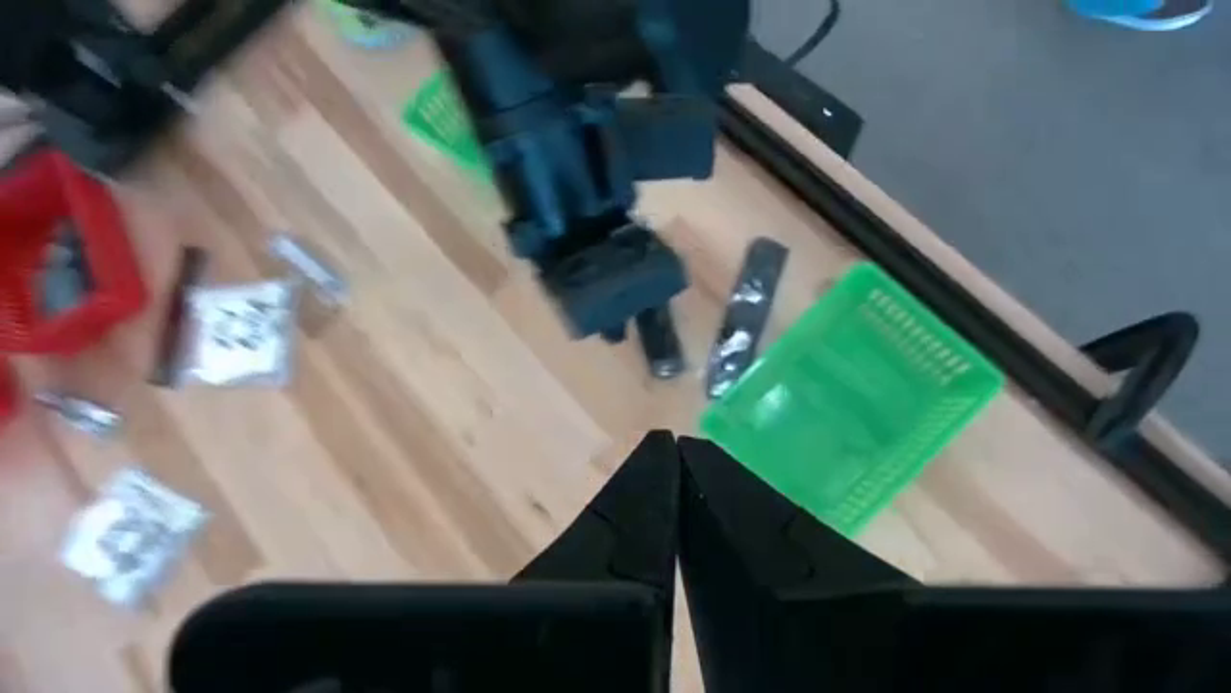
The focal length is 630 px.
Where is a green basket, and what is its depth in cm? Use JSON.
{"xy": [870, 385], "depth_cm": 43.6}
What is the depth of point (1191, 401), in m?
1.119
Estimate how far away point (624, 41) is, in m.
0.225
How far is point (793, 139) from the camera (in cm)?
47.6
